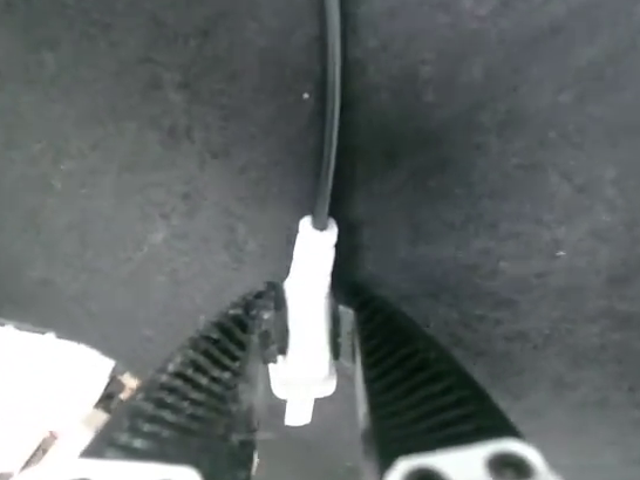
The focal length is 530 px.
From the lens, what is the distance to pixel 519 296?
0.361ft

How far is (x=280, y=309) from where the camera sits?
0.119 metres

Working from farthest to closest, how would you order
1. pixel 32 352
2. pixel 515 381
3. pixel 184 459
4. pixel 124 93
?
pixel 32 352 → pixel 515 381 → pixel 124 93 → pixel 184 459

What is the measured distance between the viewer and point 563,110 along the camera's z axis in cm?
8.4

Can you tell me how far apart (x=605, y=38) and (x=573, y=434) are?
10.0 cm

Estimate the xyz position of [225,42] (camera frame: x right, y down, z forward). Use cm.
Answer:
(-1.6, -3.4, 9.3)

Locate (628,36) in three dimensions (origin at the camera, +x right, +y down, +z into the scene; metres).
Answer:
(0.044, -0.029, 0.075)

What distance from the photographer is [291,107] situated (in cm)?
9.7

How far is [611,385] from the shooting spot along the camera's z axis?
11.9cm

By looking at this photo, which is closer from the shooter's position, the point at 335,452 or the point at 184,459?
the point at 184,459

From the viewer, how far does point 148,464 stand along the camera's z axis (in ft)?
0.259

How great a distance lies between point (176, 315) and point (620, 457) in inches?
4.75

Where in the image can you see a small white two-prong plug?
[308, 340]

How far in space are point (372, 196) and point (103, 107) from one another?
0.057 m

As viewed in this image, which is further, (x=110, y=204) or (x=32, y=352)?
(x=32, y=352)

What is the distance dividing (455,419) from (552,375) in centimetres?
4.7

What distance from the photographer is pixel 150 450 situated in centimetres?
8.3

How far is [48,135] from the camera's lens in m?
0.118
